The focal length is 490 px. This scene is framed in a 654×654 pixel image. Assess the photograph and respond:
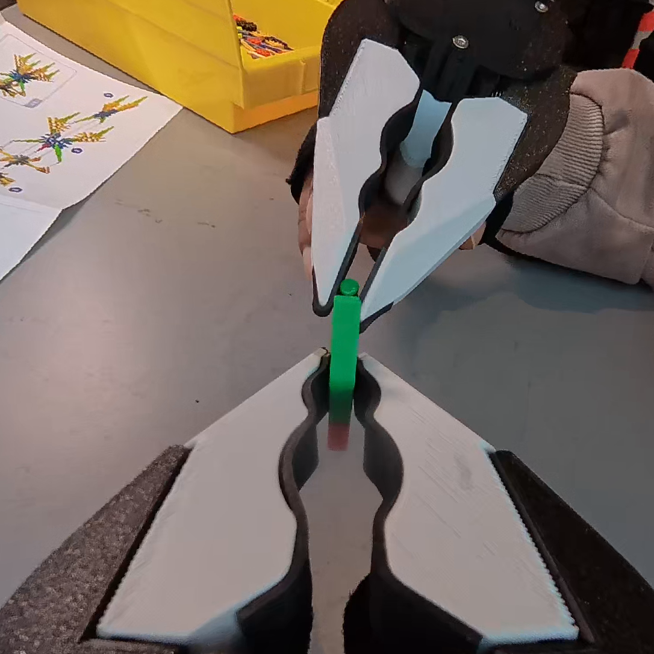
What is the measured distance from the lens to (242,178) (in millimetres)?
375

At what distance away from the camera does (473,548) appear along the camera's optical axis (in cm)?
7.0

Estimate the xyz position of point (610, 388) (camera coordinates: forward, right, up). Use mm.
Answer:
(275, 168, -38)

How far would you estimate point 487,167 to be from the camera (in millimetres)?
176

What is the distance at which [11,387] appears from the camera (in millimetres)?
217

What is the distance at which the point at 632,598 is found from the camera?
0.061m

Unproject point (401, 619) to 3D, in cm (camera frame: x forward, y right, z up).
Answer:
(6.4, 1.1, -4.3)

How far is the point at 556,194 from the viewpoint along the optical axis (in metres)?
0.298

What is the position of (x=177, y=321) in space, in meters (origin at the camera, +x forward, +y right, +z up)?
(0.262, -0.078, 0.000)

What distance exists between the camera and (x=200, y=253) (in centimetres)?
30.6

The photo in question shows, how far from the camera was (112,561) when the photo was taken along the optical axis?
0.070 m

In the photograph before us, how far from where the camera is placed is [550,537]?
72mm
